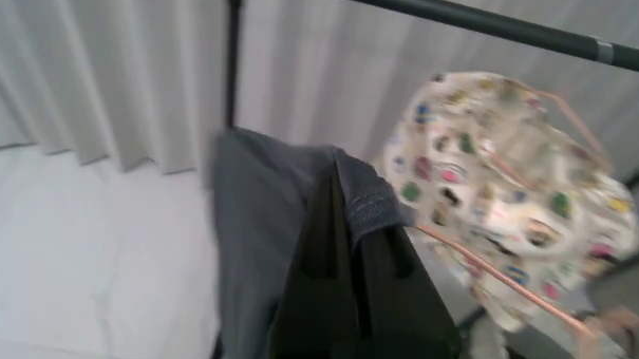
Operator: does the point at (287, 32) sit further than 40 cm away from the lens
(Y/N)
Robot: Y
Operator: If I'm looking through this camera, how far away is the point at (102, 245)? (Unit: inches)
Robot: Maybe 49.4 in.
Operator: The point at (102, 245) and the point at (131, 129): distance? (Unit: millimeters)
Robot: Straight line: 484 mm.
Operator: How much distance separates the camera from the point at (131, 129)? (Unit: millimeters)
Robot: It's about 1412 mm away.
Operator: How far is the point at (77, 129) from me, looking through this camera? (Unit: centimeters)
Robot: Close to 138.2 cm.
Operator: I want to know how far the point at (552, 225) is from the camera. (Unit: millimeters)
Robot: It's roughly 527 mm from the lens.
